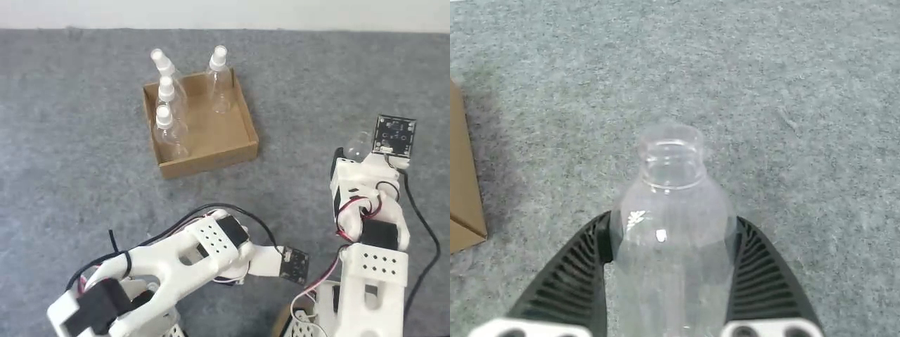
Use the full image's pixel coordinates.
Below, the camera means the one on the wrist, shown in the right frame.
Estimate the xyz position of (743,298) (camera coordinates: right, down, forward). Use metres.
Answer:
(0.018, 0.035, 0.090)

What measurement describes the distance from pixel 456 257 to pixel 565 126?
12.2cm

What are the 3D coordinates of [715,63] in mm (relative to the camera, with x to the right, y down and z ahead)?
(36, -94, 298)

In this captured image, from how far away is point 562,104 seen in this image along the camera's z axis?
0.28 metres

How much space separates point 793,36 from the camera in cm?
31.4

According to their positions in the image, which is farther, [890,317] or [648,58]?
[648,58]

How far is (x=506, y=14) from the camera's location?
342mm

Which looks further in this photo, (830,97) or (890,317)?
(830,97)

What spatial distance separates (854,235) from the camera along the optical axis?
0.734 feet

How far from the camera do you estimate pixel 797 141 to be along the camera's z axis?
25.7 cm

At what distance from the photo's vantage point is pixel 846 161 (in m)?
0.25

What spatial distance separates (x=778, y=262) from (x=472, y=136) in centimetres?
26.8

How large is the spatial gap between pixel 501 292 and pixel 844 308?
217mm

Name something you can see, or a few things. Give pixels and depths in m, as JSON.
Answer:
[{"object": "box", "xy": [456, 184], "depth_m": 0.212}]

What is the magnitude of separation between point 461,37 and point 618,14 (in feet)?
0.52

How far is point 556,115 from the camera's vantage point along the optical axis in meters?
0.28

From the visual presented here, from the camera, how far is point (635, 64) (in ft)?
0.99
